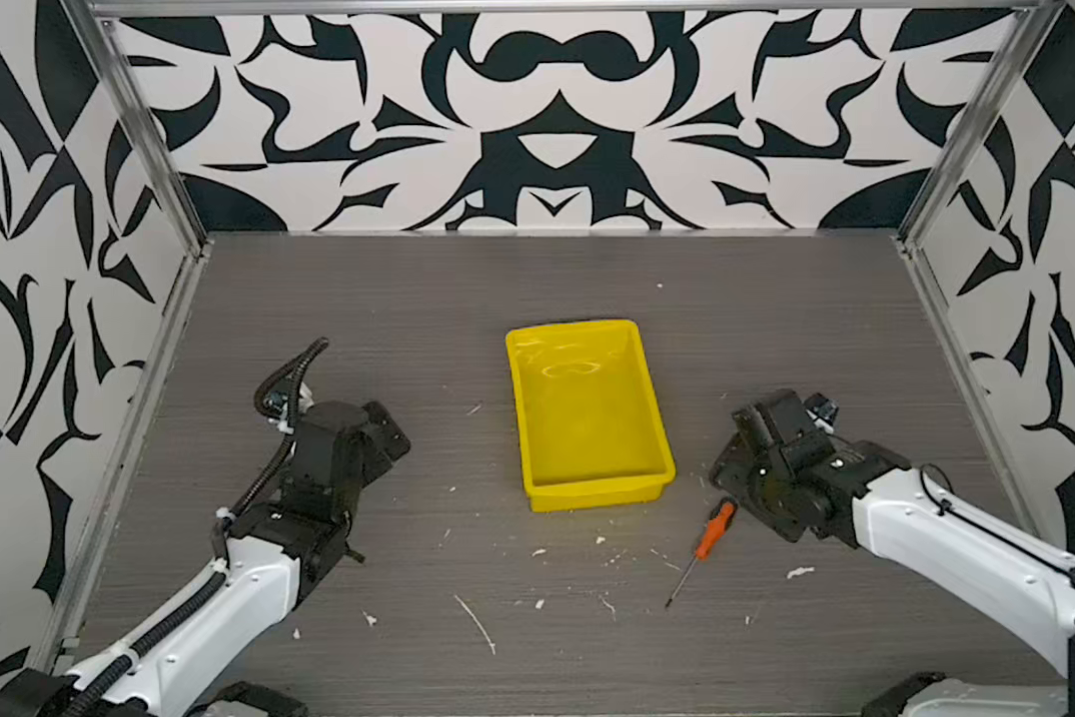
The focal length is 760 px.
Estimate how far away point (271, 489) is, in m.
0.68
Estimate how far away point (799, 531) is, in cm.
79.1
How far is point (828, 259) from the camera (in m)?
1.25
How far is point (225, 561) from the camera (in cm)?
57.0
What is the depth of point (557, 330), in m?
1.02
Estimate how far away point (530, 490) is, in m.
0.88
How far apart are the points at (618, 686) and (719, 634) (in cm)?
12.7
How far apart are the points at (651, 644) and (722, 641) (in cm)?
7.9
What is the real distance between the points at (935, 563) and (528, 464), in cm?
45.6
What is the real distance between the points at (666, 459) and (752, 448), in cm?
19.5
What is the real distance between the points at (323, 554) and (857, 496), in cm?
43.5
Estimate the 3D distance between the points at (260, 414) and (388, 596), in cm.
28.3
